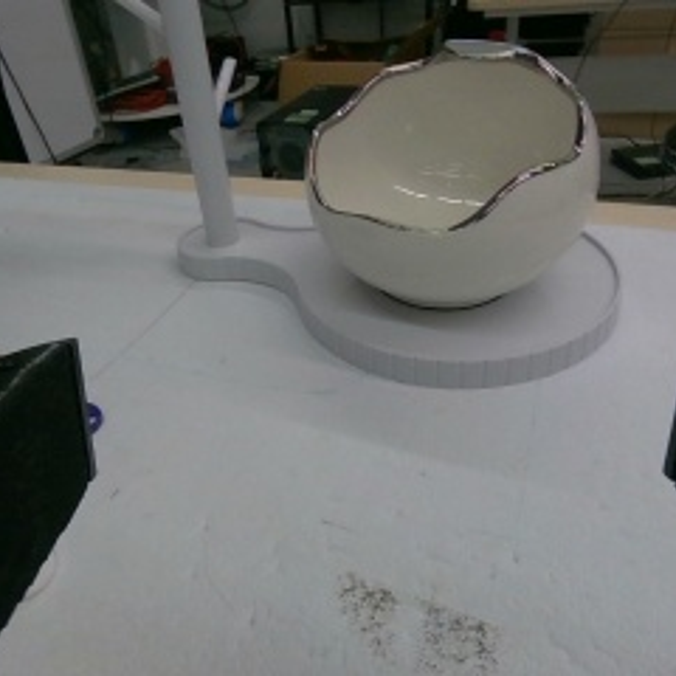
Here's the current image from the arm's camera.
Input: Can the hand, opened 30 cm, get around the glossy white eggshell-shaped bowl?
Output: Yes
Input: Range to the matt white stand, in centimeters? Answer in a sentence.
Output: Relative to the camera, the matt white stand sits at a depth of 27.6 cm.
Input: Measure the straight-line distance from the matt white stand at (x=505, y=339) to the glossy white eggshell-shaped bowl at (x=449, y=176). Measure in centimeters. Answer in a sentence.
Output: The glossy white eggshell-shaped bowl lies at a distance from the matt white stand of about 10.6 cm.
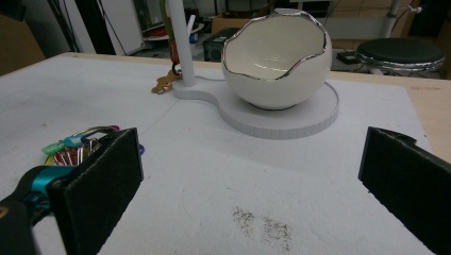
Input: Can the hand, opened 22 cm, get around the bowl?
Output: Yes
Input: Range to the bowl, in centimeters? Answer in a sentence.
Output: Relative to the camera, the bowl sits at a depth of 33.2 cm.
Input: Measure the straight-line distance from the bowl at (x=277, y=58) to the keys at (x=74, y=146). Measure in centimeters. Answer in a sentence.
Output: The keys lie at a distance from the bowl of about 28.1 cm.
